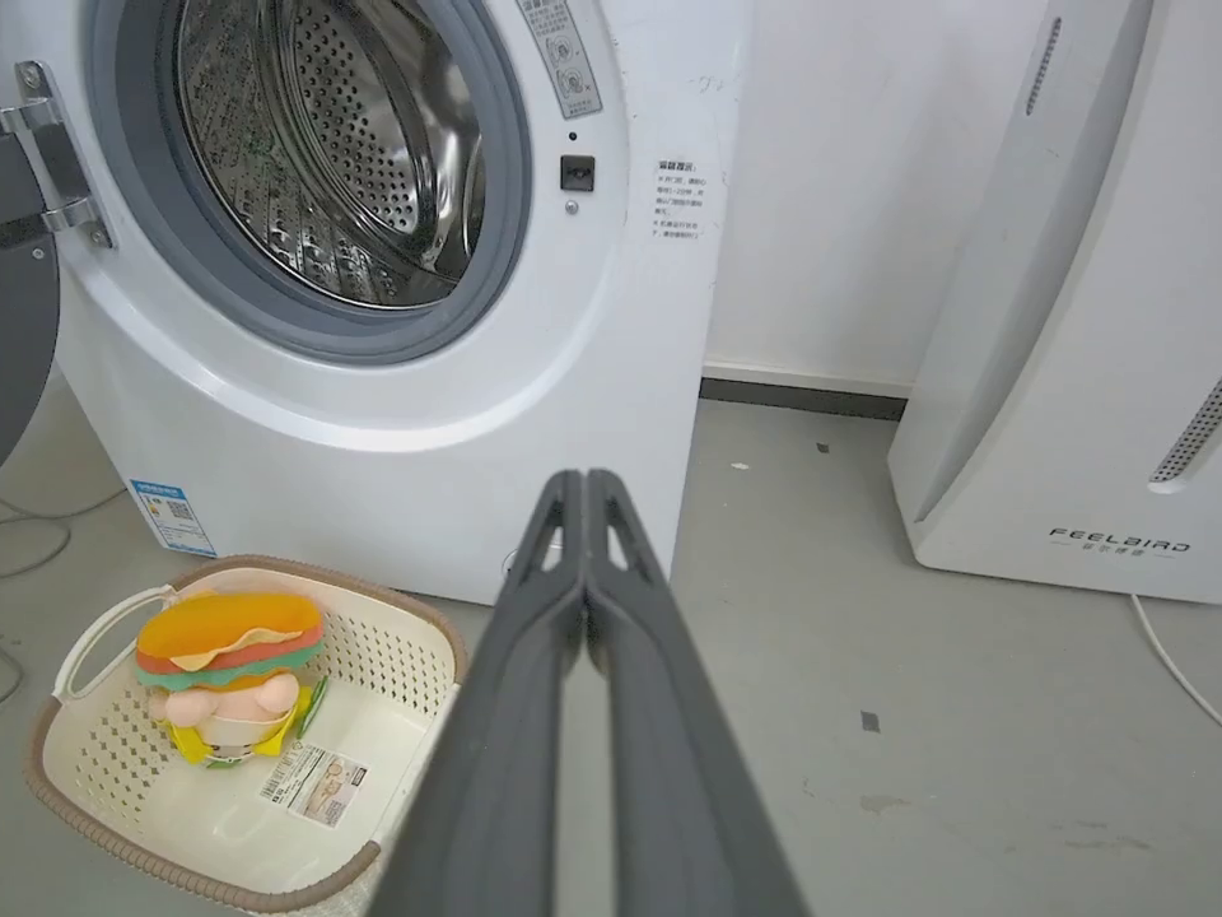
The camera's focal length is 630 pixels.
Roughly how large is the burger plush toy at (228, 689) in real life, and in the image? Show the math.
Real span ≈ 15.0 cm
Edges: (228, 595), (228, 763)
Span in the image = 763 - 595 = 168 px
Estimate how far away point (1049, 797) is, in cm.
54.9
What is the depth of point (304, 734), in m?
0.589
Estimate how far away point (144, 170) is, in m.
0.487
